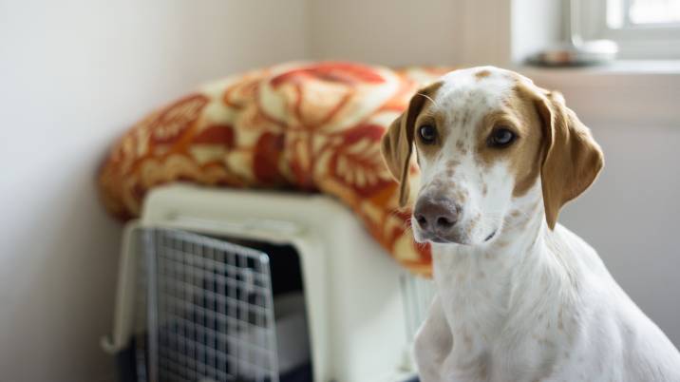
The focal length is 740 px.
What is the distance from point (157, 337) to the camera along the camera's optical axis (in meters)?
1.82

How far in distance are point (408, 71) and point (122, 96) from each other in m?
0.73

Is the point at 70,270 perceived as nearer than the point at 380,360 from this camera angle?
No

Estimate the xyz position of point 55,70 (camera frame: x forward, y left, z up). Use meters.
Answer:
(1.75, 0.67, 0.28)

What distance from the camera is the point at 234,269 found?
1.60 metres

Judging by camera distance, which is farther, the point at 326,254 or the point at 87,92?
the point at 87,92

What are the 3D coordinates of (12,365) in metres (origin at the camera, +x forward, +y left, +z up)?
(1.73, 0.76, -0.41)

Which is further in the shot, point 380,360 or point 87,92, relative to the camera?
point 87,92

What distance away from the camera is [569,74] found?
1585mm

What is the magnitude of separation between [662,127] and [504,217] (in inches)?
29.6

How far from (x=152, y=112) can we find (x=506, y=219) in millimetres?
1248

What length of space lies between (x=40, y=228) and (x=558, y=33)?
1.37m

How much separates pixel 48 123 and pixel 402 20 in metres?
0.96

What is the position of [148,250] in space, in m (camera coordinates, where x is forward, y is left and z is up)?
(1.71, 0.44, -0.14)

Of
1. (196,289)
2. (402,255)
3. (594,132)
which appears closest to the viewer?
(402,255)

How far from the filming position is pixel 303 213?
1.44 metres

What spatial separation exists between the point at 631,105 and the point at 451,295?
775 millimetres

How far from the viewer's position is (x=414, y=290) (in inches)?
59.6

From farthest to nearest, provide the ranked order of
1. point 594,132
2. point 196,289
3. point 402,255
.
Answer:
point 196,289
point 594,132
point 402,255

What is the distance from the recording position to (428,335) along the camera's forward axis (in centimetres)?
100

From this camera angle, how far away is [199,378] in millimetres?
1708

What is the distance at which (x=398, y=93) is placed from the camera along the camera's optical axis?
147 cm

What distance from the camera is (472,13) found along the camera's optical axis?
5.95 ft
